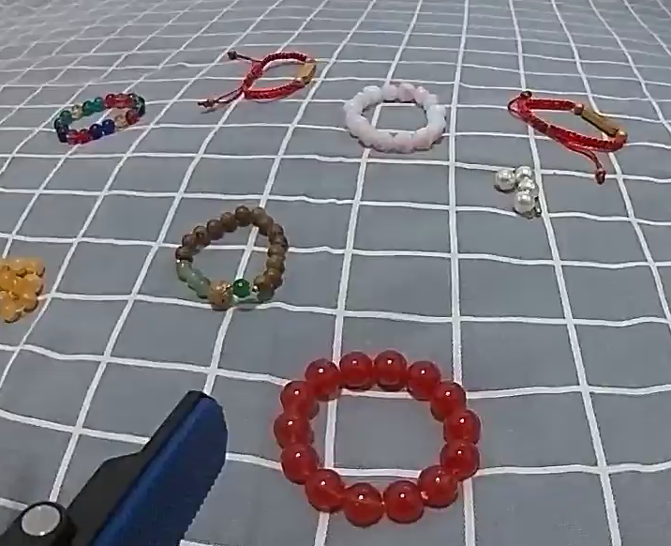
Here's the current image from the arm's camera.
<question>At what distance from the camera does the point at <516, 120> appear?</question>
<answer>35.0 cm</answer>
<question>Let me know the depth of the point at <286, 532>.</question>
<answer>17.8 cm</answer>
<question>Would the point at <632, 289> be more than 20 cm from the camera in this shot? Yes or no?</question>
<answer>yes</answer>
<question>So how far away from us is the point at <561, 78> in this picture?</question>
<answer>40.1 cm</answer>
